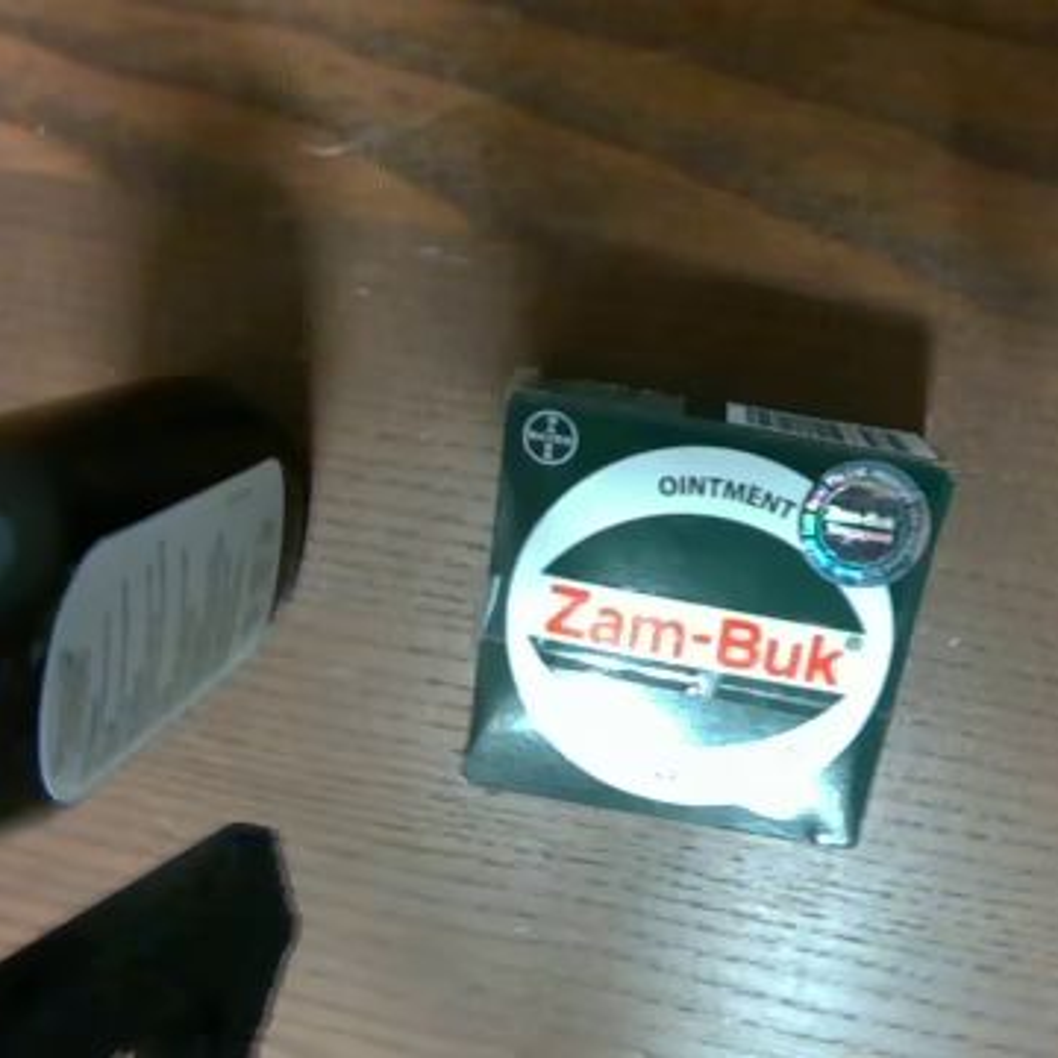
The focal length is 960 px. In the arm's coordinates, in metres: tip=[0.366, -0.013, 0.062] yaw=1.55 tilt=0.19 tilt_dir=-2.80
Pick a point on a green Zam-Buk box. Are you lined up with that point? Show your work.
Green Zam-Buk box: at (718, 530)
Going straight down, the gripper lands at: (678, 677)
Error right in the picture: about 0.006 m
Error up in the picture: about 0.022 m
Picture right, in the arm's axes = (cos(yaw), sin(yaw)) = (cos(1.55), sin(1.55)) = (0.021, 1.000)
Picture up, in the arm's axes = (-sin(yaw), cos(yaw)) = (-1.000, 0.021)
Move = error right * picture right + error up * picture up = 0.006 * (0.021, 1.000) + 0.022 * (-1.000, 0.021) = (-0.022, 0.006) m
New position = tip + move = (0.366, -0.013) + (-0.022, 0.006) = (0.344, -0.007) m
Distance to move = sqrt((-0.022)^2 + 0.006^2) = 0.023 m
Lined up (within 0.02 m)? 0.023 >= 0.02, so no
